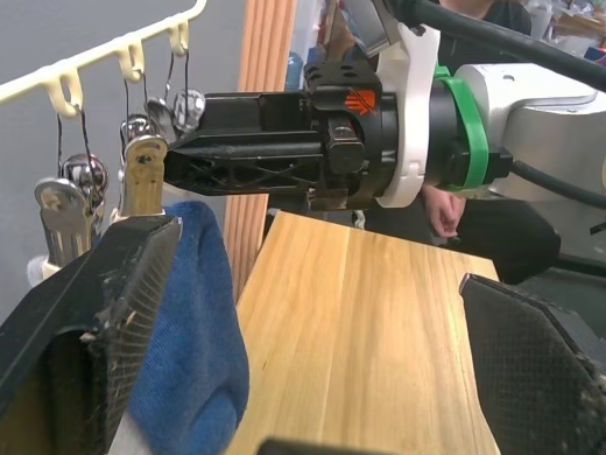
[request] Tell me the distance from the viewpoint to pixel (473, 329). (Unit: cm)
[reply] 10.2 cm
[request] Do you think pixel (328, 295) or pixel (499, 422) is closer to the camera?
[reply] Pixel (499, 422)
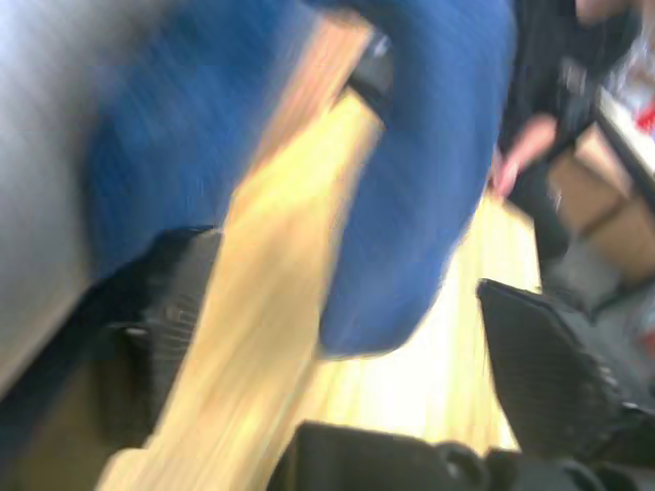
[request] Tell me the distance from the viewpoint to pixel (422, 385). (Unit: cm)
[reply] 28.4 cm
[request] Do you think pixel (567, 362) or pixel (231, 355) is closer to the camera?
[reply] Pixel (567, 362)
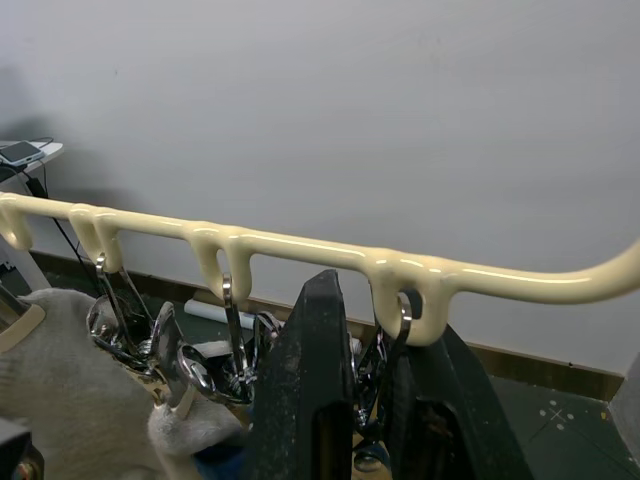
[request] Tell me the distance from the viewpoint to pixel (394, 393). (Unit: cm)
[reply] 7.2 cm
[request] Do you think pixel (20, 224) or pixel (396, 295) is closer to the camera?
[reply] Pixel (396, 295)
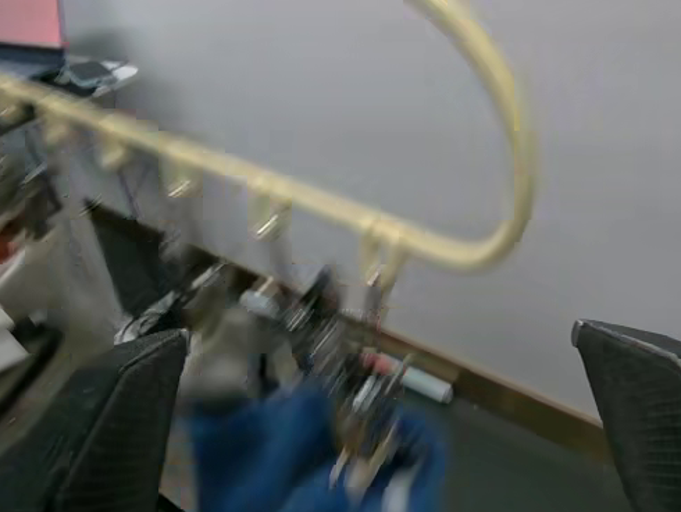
[request] Tell me the distance from the viewpoint to pixel (106, 416). (Unit: cm)
[reply] 6.9 cm
